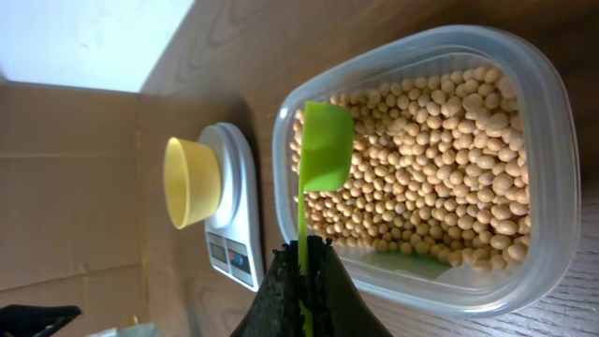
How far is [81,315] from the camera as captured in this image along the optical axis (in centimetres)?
97.3

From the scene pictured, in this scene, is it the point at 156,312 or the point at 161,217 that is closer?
the point at 161,217

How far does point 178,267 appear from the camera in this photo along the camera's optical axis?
72.3 cm

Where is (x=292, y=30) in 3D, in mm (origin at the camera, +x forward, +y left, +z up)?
(320, 4, 144)

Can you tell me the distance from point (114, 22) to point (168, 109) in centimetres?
21.0

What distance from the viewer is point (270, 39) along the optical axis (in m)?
0.356

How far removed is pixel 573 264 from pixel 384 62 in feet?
0.437

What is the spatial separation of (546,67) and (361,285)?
0.119m

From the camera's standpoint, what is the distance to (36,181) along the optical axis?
3.013 ft

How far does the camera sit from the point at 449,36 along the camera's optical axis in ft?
0.385

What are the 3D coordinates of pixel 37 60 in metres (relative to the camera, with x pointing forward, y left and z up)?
(0.782, 0.672, 0.277)

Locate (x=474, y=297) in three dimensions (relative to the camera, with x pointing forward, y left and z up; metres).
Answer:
(0.112, -0.066, -0.049)

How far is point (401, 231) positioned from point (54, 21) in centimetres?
79.8

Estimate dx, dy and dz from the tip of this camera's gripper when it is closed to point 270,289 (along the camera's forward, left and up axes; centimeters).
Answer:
(-2.1, 0.6, 0.5)

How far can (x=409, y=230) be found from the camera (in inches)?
6.64

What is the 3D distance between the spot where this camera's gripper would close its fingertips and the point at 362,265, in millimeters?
81

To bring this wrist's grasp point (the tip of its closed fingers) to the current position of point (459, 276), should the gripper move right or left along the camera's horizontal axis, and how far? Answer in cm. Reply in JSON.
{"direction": "right", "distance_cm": 7.1}

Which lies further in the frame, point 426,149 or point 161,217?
point 161,217

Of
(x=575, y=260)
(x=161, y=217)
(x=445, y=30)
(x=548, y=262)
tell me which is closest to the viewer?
(x=548, y=262)

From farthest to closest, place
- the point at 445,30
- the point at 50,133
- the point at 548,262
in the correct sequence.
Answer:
the point at 50,133, the point at 445,30, the point at 548,262

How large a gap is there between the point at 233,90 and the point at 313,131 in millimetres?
338

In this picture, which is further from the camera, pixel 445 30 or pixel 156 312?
pixel 156 312

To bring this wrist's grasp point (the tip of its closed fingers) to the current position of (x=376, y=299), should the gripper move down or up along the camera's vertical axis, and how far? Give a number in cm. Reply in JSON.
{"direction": "down", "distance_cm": 7.1}

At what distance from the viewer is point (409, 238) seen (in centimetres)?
16.7

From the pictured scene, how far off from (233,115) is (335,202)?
291 millimetres

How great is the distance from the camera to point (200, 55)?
0.548 meters

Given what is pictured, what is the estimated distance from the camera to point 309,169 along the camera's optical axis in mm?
130
